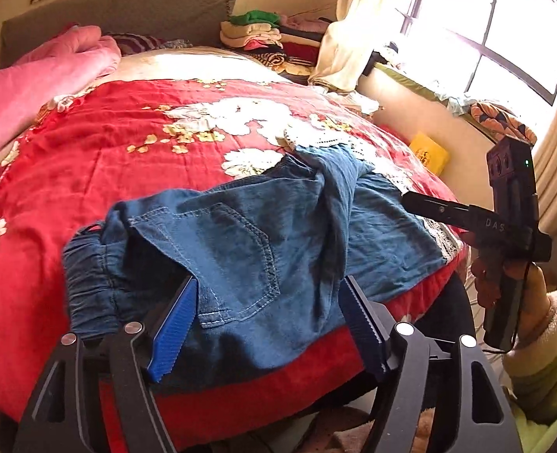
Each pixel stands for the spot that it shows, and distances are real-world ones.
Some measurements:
**Between the spot at (254, 213) and the spot at (201, 75), how far is it?**
28.6 inches

**Between the spot at (84, 96) and the spot at (377, 230), how far is it?**
27.4 inches

**Between the spot at (211, 215) and the spot at (102, 138), how far is it?**
9.7 inches

**How far away from the viewer does the spot at (201, 75) sit?**
26.8 inches

**closer to camera: the spot at (211, 215) or the spot at (377, 230)?**
the spot at (211, 215)

